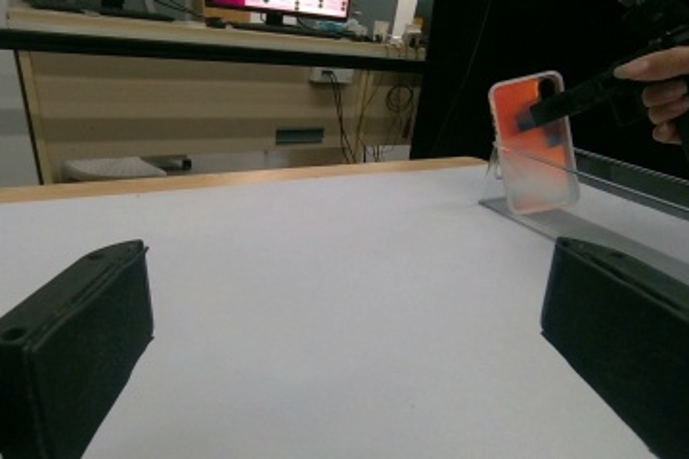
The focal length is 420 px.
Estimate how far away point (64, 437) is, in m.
0.064
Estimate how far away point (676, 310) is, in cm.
6.5
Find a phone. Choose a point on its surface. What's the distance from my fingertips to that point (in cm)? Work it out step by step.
Where the fingertips would meet: at (338, 256), depth ≈ 11.4 cm
Phone: at (536, 157), depth ≈ 42.7 cm
Forward = object depth - fingertip depth = 42.7 - 11.4 = 31.3 cm
Right of the fingertips ≈ 23.2 cm
Down from the fingertips ≈ -8.2 cm
Total distance = √(forward² + right² + down²) = √(31.3² + 23.2² + (-8.2)²) = 39.8 cm
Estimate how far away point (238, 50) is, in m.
1.087
